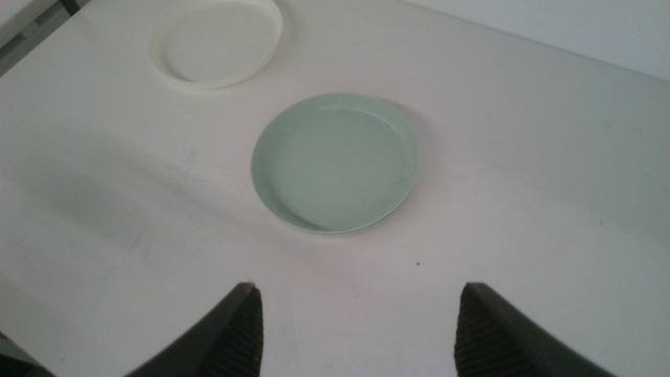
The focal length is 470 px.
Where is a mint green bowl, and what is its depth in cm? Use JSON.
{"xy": [336, 158], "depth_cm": 53.4}
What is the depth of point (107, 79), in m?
0.642
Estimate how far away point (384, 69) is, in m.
0.590
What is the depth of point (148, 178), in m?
0.554
